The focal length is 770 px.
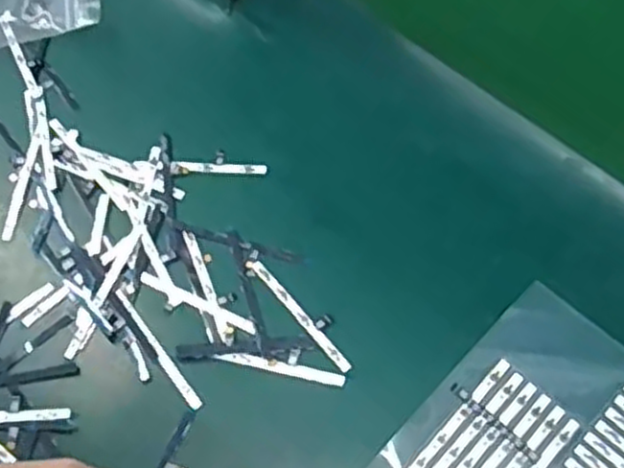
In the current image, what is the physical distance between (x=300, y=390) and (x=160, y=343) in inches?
2.33

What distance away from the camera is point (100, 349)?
30.6 cm

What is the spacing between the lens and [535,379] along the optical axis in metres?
0.296

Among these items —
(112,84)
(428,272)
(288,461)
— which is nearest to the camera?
(288,461)

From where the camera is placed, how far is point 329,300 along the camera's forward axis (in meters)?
0.312

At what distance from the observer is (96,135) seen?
351 millimetres

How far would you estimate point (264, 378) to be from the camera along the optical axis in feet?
0.980

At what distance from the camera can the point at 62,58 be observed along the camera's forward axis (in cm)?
37.0

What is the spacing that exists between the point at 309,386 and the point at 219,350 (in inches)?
1.50

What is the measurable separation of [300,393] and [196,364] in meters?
0.043

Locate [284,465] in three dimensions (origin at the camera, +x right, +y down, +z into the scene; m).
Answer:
(-0.010, 0.086, 0.285)

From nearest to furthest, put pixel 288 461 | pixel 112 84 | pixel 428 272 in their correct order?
pixel 288 461
pixel 428 272
pixel 112 84

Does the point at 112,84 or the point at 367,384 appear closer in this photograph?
the point at 367,384

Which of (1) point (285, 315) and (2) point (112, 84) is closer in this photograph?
(1) point (285, 315)

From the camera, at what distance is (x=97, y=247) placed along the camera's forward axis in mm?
321

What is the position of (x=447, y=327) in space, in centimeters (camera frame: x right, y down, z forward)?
(5.4, 3.7, 30.7)

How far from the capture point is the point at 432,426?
289 mm

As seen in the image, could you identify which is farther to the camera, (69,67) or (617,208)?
(69,67)

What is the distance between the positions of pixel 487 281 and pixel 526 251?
2.2 centimetres

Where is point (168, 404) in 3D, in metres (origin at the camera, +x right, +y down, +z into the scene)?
(-0.056, 0.066, 0.295)

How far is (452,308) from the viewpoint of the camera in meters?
0.310

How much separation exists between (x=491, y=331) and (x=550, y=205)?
0.209 ft

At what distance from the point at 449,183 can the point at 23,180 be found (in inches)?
7.42
